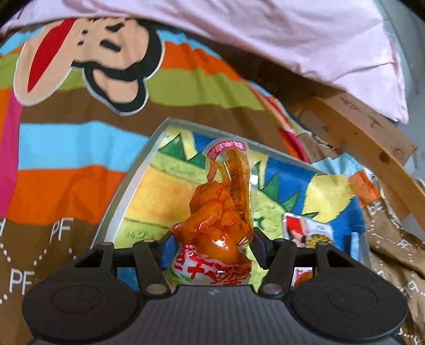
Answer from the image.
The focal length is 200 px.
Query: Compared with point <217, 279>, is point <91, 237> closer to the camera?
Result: No
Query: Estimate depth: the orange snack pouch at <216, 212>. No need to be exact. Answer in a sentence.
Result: The orange snack pouch at <216, 212> sits about 5 inches away.
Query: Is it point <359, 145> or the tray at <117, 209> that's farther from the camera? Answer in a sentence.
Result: I think point <359, 145>.
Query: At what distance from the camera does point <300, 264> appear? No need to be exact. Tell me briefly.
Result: Approximately 4 inches.
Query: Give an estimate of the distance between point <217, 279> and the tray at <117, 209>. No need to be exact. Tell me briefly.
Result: ~5 inches
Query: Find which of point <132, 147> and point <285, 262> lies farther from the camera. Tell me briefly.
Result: Farther: point <132, 147>
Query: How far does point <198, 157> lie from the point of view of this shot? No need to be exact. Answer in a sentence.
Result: I'd say 12 inches.
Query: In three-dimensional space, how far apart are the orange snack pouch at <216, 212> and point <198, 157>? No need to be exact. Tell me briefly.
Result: Close to 7 inches.
